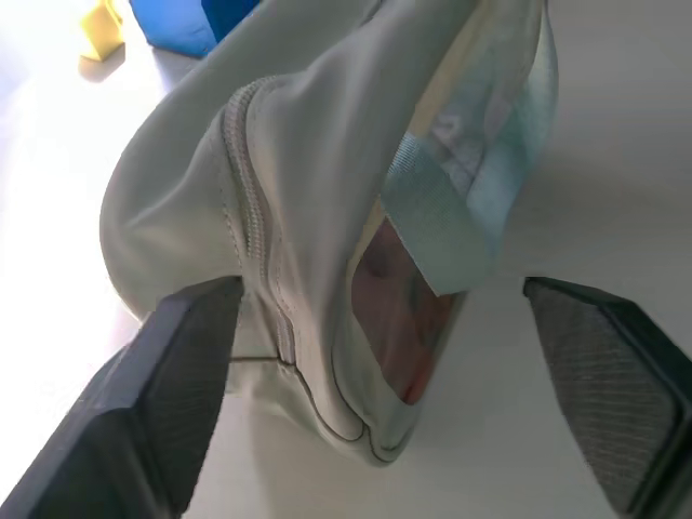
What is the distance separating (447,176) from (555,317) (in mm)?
52

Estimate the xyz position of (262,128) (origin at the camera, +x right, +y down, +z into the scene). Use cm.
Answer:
(-1.9, -3.0, 9.6)

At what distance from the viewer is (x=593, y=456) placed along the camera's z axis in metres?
0.08

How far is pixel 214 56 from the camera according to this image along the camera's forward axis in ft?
0.50

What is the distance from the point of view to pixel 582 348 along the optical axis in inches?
3.18

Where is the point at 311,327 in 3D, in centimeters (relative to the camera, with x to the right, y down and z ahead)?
(-0.9, 1.6, 10.7)

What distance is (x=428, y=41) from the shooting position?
0.10 metres

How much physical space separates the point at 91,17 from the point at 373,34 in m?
0.52

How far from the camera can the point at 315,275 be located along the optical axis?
0.10 metres

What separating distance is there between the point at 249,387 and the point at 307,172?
0.10 meters

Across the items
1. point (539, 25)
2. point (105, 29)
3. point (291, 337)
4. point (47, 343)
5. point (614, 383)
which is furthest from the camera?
point (105, 29)

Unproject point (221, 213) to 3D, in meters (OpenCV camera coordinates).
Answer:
(-0.032, -0.012, 0.107)

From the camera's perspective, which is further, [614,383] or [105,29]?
[105,29]

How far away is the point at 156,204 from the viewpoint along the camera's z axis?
113 mm

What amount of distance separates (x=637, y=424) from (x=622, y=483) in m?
0.01

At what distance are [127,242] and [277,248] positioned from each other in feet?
0.15

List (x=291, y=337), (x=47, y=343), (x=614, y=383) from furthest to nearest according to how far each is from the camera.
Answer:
(x=47, y=343), (x=291, y=337), (x=614, y=383)

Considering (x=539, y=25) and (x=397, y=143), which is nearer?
(x=397, y=143)

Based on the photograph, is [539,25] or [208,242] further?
[539,25]

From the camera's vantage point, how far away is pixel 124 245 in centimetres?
11.9

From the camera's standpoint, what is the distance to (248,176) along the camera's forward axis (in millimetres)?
101

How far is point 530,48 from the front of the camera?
0.581 feet

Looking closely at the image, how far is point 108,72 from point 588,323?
0.54 m
